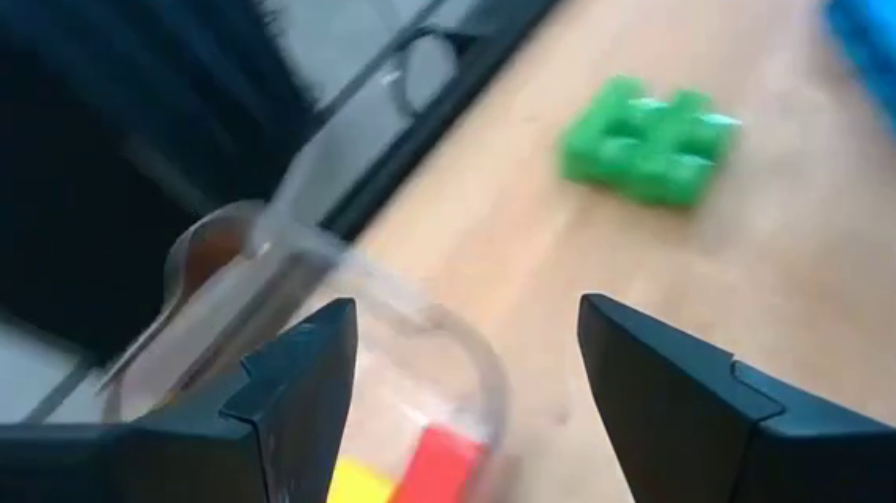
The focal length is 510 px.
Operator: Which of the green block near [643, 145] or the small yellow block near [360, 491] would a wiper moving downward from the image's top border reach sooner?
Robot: The green block.
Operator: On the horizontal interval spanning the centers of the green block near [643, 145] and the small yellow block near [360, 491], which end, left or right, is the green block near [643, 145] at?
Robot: Right.
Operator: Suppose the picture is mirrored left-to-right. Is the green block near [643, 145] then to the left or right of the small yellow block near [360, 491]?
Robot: Left.
